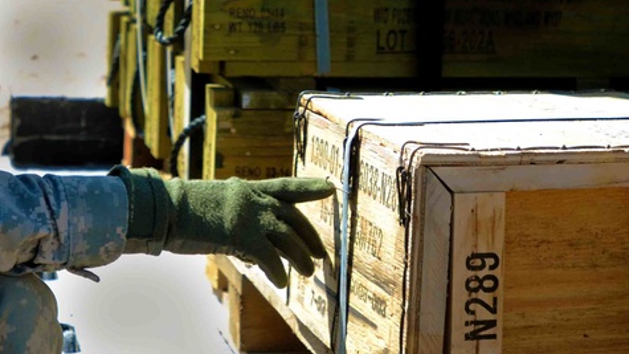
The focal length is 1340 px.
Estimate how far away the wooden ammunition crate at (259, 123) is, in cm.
399.8
